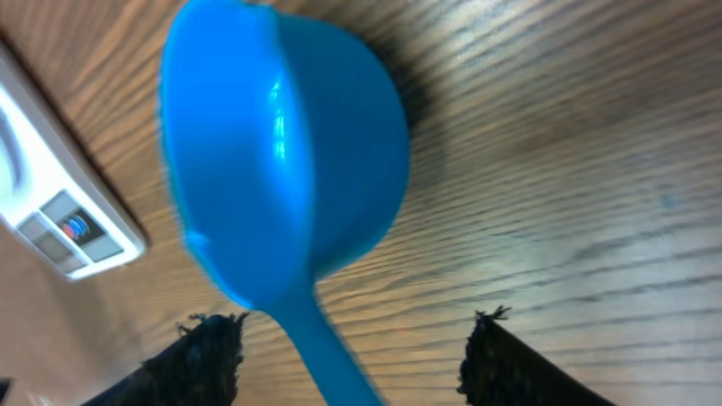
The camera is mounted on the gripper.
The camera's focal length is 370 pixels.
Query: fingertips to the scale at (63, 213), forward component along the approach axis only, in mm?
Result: approx. 155 mm
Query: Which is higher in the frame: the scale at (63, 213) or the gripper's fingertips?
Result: the scale at (63, 213)
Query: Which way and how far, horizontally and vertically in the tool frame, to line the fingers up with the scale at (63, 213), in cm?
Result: 20.8 cm to the left, 4.3 cm down
